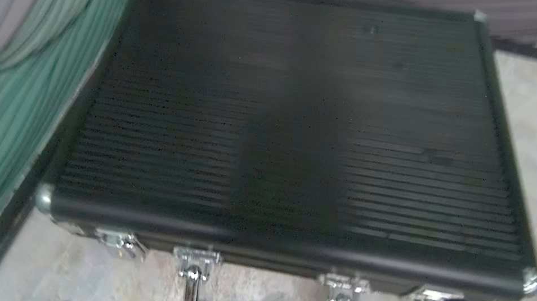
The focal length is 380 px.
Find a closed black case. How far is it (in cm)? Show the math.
Pixel: (288, 135)
Opposite edges: (81, 105), (517, 165)
Size in the image = sqrt((517 - 81)^2 + (165 - 105)^2) = 440 px
True size ≈ 28.6 cm
Distance from the camera = focal length * true size / size in the image = 380 * 28.6 / 440 = 24.7 cm
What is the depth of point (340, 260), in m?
0.209
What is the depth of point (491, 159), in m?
0.236
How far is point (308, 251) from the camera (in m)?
0.211
